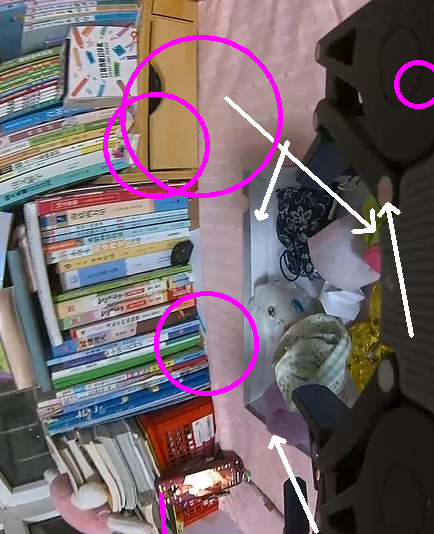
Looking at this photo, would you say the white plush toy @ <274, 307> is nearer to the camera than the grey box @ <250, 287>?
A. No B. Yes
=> B.
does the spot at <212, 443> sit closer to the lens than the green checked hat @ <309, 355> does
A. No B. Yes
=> A.
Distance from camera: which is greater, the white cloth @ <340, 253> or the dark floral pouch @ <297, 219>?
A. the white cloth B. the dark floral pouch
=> B.
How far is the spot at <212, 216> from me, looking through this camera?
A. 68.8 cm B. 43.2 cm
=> B.
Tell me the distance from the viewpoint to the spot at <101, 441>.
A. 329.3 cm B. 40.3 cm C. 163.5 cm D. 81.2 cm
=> B.
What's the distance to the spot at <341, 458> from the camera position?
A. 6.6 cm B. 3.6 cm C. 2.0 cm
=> A.
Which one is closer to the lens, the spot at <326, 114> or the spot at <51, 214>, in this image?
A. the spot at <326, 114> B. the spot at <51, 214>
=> A.
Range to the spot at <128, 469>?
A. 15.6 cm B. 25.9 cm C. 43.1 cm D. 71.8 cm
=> C.
